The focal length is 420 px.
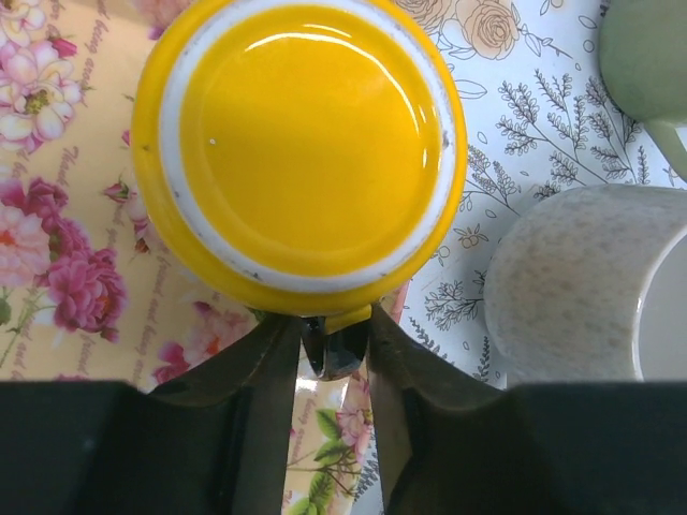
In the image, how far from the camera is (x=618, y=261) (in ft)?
0.436

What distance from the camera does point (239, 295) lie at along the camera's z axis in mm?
99

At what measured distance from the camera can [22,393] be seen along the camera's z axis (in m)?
0.034

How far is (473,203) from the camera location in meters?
0.204

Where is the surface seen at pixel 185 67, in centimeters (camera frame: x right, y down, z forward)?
(-3.2, -4.2, 9.0)

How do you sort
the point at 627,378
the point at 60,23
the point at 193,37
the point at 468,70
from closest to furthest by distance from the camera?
1. the point at 193,37
2. the point at 627,378
3. the point at 60,23
4. the point at 468,70

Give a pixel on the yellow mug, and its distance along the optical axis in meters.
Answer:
(300, 140), 0.099 meters

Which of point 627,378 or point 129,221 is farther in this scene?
point 129,221

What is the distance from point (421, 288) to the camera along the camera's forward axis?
0.666 feet

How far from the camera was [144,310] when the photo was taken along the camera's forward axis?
0.171 metres

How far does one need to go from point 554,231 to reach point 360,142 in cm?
9.7

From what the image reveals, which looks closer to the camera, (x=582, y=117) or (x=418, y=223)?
(x=418, y=223)

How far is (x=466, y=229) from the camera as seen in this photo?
8.07 inches

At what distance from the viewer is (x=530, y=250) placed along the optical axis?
16.4 centimetres

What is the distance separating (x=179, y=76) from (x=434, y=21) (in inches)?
5.69

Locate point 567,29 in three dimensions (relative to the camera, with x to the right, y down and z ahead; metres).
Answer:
(0.115, -0.115, 0.205)

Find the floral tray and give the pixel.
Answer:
[43,267]

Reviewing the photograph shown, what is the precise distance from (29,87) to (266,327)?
132mm

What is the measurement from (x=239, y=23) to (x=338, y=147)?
0.114 feet
